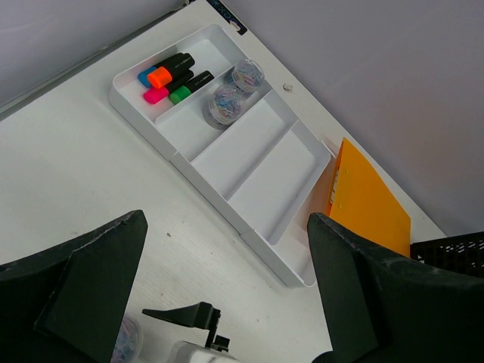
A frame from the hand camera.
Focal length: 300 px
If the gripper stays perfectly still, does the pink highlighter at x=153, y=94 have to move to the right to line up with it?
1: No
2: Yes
2: Yes
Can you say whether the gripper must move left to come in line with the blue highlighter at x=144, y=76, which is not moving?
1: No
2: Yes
2: Yes
